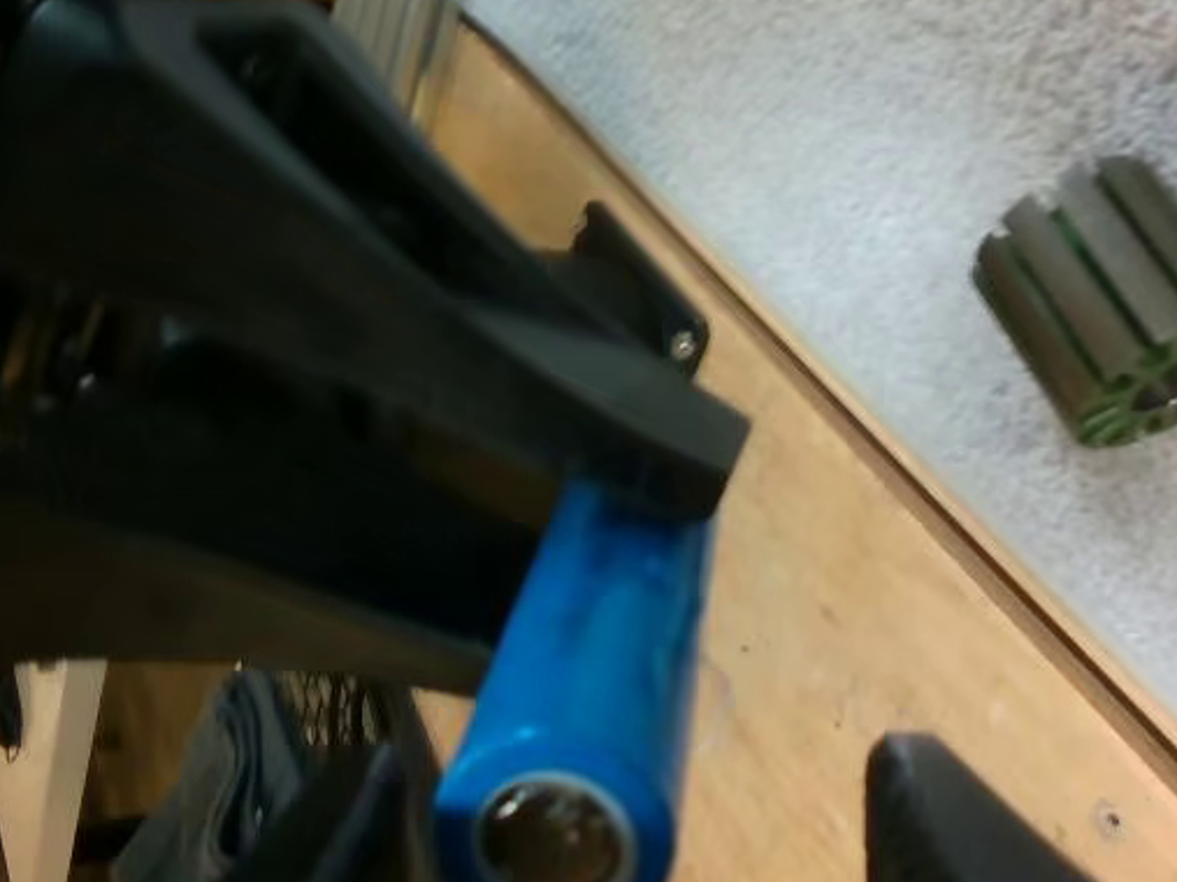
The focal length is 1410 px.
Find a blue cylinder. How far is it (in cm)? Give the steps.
Pixel: (558, 794)
Edge pixels: (484, 686), (686, 748)
Size in the image = √((686 − 484)² + (748 − 686)²) = 211 px
True size ≈ 1.6 cm
Distance from the camera = focal length × true size ÷ size in the image = 1410 × 1.6 ÷ 211 = 10.7 cm
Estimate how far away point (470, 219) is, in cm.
16.0
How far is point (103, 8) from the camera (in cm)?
12.6
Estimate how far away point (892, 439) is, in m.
0.353
